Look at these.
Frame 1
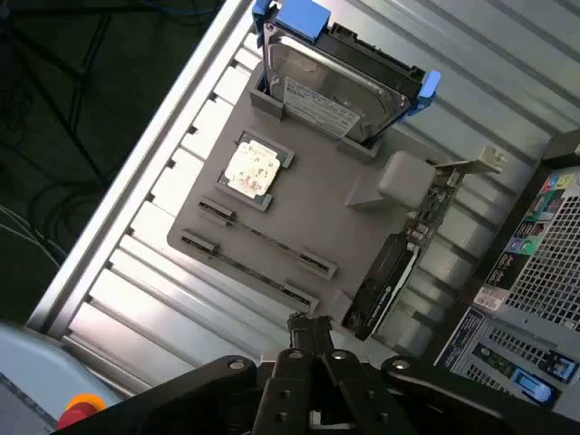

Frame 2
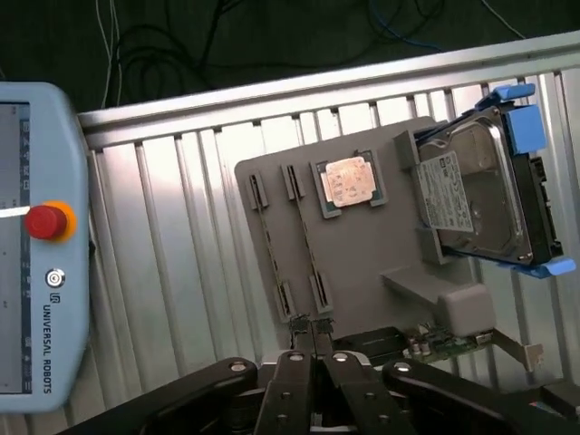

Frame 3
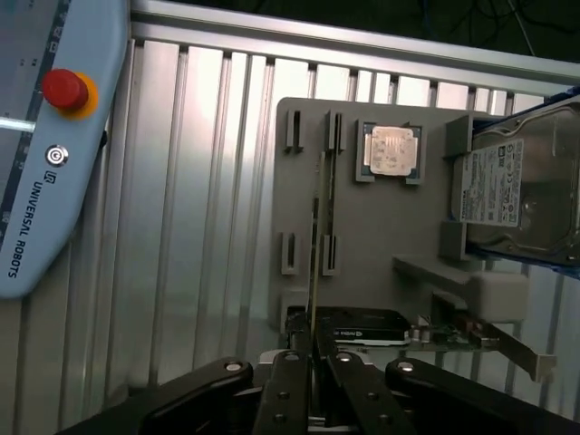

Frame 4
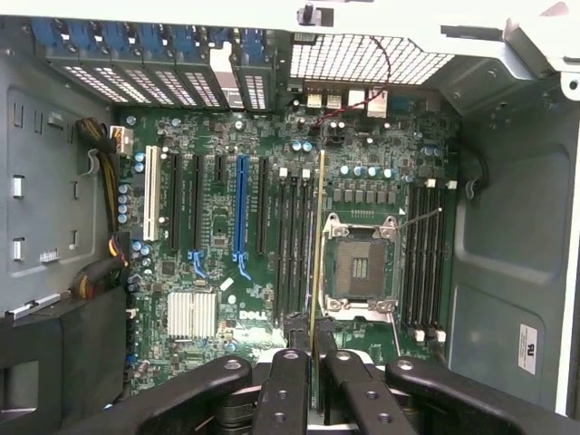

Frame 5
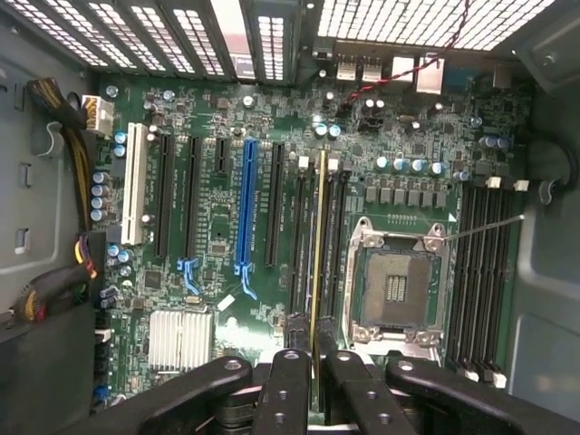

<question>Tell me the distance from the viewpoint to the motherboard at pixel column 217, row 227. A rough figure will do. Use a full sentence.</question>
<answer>The camera sees the motherboard at pixel column 217, row 227 at a depth of 11 inches.</answer>
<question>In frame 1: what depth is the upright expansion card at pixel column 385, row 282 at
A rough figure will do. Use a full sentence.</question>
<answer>The upright expansion card at pixel column 385, row 282 has a depth from the camera of 11 inches.</answer>
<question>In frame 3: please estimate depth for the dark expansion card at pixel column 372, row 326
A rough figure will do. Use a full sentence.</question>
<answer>From the lens, the dark expansion card at pixel column 372, row 326 is about 11 inches away.</answer>
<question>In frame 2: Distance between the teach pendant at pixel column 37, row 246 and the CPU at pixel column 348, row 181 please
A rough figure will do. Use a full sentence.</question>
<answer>The straight-line distance between the teach pendant at pixel column 37, row 246 and the CPU at pixel column 348, row 181 is 11 inches.</answer>
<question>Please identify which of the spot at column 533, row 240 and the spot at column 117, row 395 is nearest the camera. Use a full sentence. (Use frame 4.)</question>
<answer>Of the spot at column 117, row 395 and the spot at column 533, row 240, the one nearer the lens is the spot at column 533, row 240.</answer>
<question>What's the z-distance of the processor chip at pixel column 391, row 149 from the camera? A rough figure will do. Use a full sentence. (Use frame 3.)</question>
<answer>The depth at the processor chip at pixel column 391, row 149 is 13 inches.</answer>
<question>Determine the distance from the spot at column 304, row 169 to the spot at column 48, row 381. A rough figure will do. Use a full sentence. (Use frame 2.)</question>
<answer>From the spot at column 304, row 169 to the spot at column 48, row 381 it is 12 inches.</answer>
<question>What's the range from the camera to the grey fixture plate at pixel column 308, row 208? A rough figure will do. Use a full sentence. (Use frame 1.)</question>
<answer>The grey fixture plate at pixel column 308, row 208 sits 14 inches from the camera.</answer>
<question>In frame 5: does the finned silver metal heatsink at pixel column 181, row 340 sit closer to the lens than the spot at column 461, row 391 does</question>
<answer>No</answer>
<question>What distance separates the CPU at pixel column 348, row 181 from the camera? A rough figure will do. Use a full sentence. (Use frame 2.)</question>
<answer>The CPU at pixel column 348, row 181 lies at roughly 13 inches from the camera.</answer>
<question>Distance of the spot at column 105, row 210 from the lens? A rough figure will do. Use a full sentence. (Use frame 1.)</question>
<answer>From the lens, the spot at column 105, row 210 is about 14 inches away.</answer>
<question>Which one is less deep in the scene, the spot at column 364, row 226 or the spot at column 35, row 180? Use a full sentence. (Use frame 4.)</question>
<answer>Comparing how far the spot at column 364, row 226 and the spot at column 35, row 180 are from the camera, the nearer is the spot at column 35, row 180.</answer>
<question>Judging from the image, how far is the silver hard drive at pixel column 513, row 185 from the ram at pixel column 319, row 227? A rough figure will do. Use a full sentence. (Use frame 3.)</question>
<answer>The segment joining the silver hard drive at pixel column 513, row 185 and the ram at pixel column 319, row 227 has a length of 6 inches.</answer>
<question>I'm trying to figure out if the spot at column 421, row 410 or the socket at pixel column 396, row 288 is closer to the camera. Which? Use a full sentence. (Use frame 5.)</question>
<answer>Measured from the camera, the closer of the spot at column 421, row 410 and the socket at pixel column 396, row 288 is the spot at column 421, row 410.</answer>
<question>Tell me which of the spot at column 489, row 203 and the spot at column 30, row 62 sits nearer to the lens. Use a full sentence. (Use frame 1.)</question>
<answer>Of the spot at column 30, row 62 and the spot at column 489, row 203, the one nearer the lens is the spot at column 489, row 203.</answer>
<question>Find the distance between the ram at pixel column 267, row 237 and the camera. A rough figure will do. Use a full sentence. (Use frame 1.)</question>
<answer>The camera sees the ram at pixel column 267, row 237 at a depth of 14 inches.</answer>
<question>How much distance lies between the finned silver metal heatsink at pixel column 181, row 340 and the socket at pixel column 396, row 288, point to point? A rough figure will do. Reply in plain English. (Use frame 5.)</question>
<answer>Straight-line distance, the finned silver metal heatsink at pixel column 181, row 340 to the socket at pixel column 396, row 288: 6 inches.</answer>
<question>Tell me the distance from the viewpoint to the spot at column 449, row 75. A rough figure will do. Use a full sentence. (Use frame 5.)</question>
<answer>The z-distance from the camera to the spot at column 449, row 75 is 10 inches.</answer>
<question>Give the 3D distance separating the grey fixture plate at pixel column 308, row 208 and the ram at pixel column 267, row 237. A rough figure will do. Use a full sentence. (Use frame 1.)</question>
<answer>From the grey fixture plate at pixel column 308, row 208 to the ram at pixel column 267, row 237 it is 2 inches.</answer>
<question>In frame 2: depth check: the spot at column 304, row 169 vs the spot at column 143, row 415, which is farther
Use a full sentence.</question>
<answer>Looking at the spot at column 304, row 169 and the spot at column 143, row 415, the one further back is the spot at column 304, row 169.</answer>
